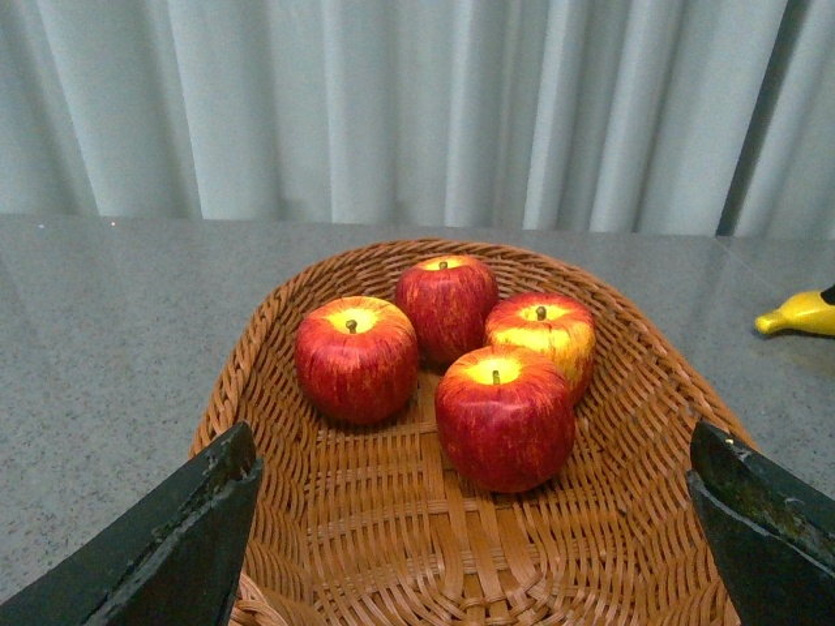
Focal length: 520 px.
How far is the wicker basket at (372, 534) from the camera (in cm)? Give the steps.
True span ≈ 23.9 cm
Edge pixels: (197, 432), (744, 432)
Span in pixels = 744 − 197 = 547 px
Distance from the camera = focal length × true span ÷ span in pixels = 520 × 23.9 ÷ 547 = 22.7 cm
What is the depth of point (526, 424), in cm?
23.9
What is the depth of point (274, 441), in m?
0.265
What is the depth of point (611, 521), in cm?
25.5
